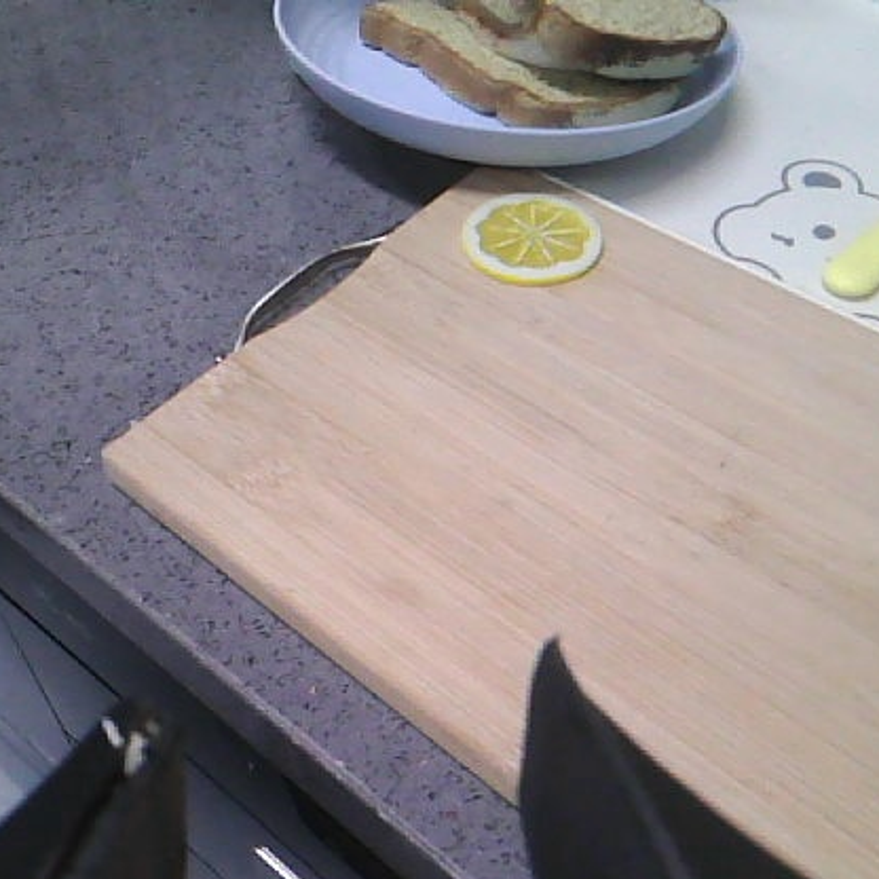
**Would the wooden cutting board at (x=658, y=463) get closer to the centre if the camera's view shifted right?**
Yes

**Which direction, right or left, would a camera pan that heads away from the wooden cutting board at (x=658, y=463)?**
Left

